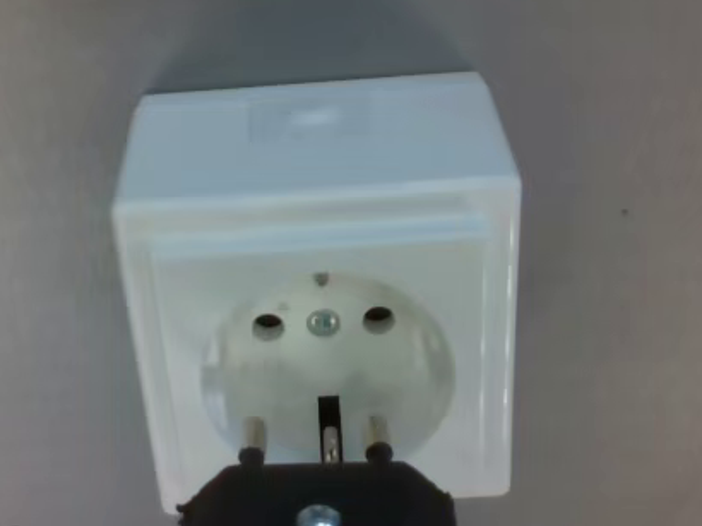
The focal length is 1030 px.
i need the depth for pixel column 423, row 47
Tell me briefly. Looks like 19.0 cm.
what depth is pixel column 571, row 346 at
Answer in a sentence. Its depth is about 22.2 cm.
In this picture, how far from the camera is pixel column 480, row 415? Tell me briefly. Roughly 17.0 cm from the viewpoint.
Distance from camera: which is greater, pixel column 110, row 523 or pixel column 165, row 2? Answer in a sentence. Pixel column 110, row 523 lies farther out.
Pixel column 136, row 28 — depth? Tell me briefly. Close to 18.5 cm.
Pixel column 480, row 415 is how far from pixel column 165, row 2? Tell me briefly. Around 9.0 cm.
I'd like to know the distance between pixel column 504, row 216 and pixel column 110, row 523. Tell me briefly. Best guess: 13.5 cm.
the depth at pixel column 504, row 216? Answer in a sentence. That's 15.5 cm.
